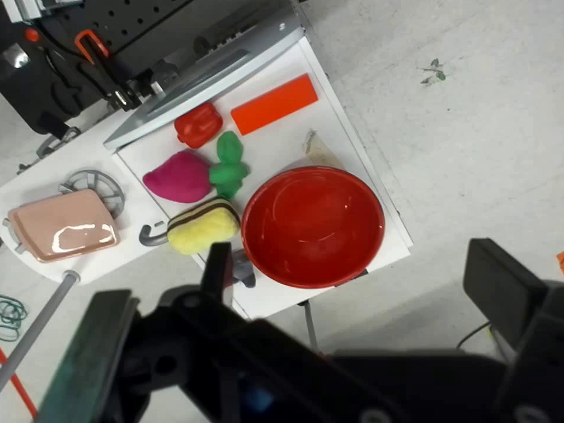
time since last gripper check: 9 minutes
> In this image, is the orange block at pixel (275, 104) over 80 centimeters away from the camera? True or false?
false
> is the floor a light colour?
yes, it's pale grey
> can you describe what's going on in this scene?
the camera looks down at a white surface holding a few colourful things, including a shiny round dish, some soft-looking toy items and a flat orange rectangle. a pink dish sits off to the left, and there are tools on a dark pegboard at the top left. dark gripper parts fill the bottom of the view over a pale, scuffed floor.
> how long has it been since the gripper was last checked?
it's been 9 minutes since the last gripper check.
